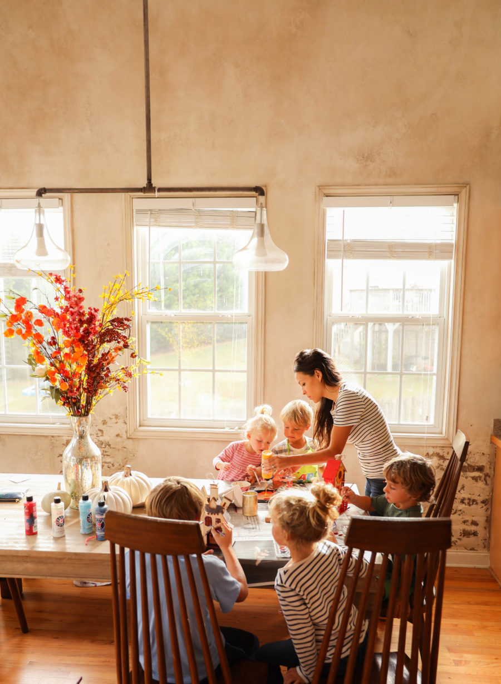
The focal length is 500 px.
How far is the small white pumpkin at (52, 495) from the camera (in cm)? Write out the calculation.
Edge pixels: (45, 511), (66, 491)
Real size ~ 13.2 cm
Size in pixels = sqrt((66 - 45)**2 + (511 - 491)**2) = 29 px
Depth = focal length * real size / size in pixels = 500 * 13.2 / 29 = 227.6 cm
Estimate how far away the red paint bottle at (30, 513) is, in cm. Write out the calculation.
Edge pixels: (29, 496), (31, 535)
Real size ~ 16.3 cm
Size in pixels = sqrt((31 - 29)**2 + (535 - 496)**2) = 39 px
Depth = focal length * real size / size in pixels = 500 * 16.3 / 39 = 209.0 cm
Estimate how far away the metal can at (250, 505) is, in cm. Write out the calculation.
Edge pixels: (249, 490), (249, 516)
Real size ~ 11.7 cm
Size in pixels = 516 - 490 = 26 px
Depth = focal length * real size / size in pixels = 500 * 11.7 / 26 = 225.0 cm
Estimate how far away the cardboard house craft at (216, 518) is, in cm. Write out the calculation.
Edge pixels: (225, 497), (213, 549)
Real size ~ 20.9 cm
Size in pixels = sqrt((225 - 213)**2 + (549 - 497)**2) = 53 px
Depth = focal length * real size / size in pixels = 500 * 20.9 / 53 = 197.2 cm
